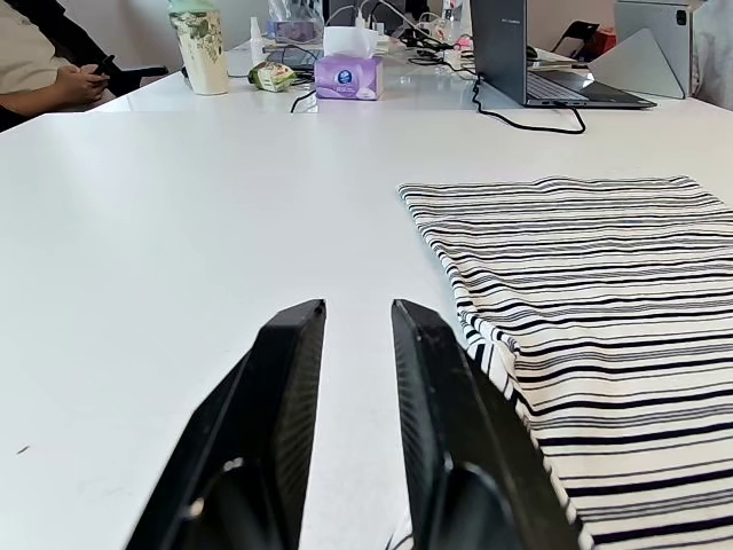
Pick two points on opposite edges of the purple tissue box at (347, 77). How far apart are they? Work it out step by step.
Physical size ≈ 12.6 cm
Edge pixels: (315, 76), (381, 79)
Size in pixels = √((381 - 315)² + (79 - 76)²) = 66 px
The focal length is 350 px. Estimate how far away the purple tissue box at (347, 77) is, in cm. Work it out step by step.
Distance from the camera = focal length · physical size / size in pixels = 350 · 12.6 / 66 = 66.8 cm
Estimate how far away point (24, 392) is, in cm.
18.5
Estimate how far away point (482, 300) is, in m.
0.23
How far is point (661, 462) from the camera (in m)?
0.15
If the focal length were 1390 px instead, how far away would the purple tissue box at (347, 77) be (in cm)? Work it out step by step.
Distance from the camera = focal length · physical size / size in pixels = 1390 · 12.6 / 66 = 265.4 cm
